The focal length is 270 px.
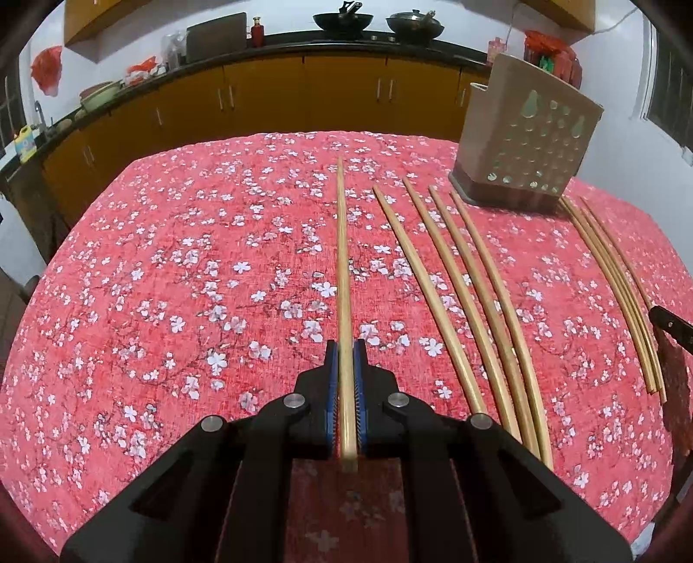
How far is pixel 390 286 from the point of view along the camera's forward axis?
0.16m

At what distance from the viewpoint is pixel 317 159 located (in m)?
0.26

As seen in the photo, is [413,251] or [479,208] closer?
[413,251]

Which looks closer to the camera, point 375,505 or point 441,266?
point 375,505

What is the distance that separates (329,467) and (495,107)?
0.25 meters

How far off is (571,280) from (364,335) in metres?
0.18

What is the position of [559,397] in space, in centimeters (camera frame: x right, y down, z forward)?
(12.5, 6.8, 10.7)

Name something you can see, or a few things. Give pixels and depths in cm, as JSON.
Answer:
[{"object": "brown kitchen cabinets", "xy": [302, 95], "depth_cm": 102.0}]

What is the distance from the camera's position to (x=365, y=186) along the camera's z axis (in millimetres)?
227

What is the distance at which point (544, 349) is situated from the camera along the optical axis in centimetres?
12.8

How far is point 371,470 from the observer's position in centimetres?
9.3

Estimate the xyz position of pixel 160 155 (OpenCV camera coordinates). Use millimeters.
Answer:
(-277, -188, 296)

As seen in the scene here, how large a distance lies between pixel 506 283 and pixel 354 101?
124.5 centimetres

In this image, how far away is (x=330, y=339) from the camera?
133 mm

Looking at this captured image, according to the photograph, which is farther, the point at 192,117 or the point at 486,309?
the point at 192,117

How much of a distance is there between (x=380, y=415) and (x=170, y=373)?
11.3 centimetres

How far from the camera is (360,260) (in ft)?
0.55

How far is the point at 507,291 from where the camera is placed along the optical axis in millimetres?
157
